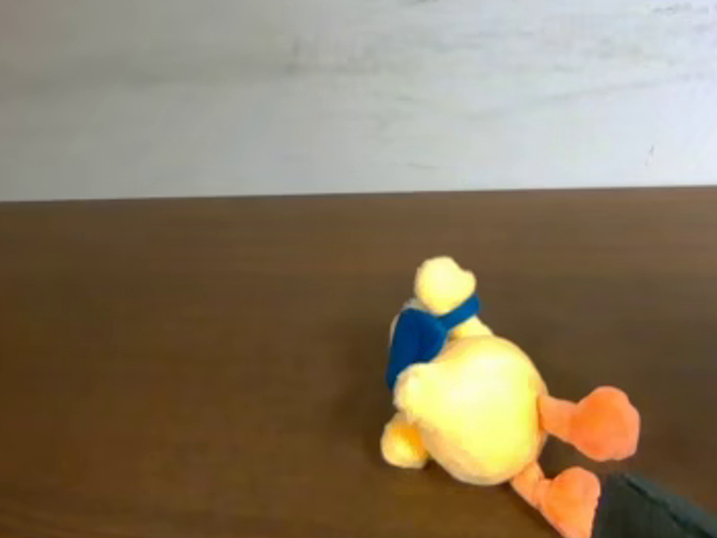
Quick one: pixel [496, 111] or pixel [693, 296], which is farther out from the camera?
pixel [496, 111]

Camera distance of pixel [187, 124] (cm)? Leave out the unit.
63.1

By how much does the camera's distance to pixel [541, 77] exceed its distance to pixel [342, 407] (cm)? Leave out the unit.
19.7

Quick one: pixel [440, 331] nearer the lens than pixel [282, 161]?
Yes

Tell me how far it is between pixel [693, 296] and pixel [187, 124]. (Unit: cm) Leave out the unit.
44.7

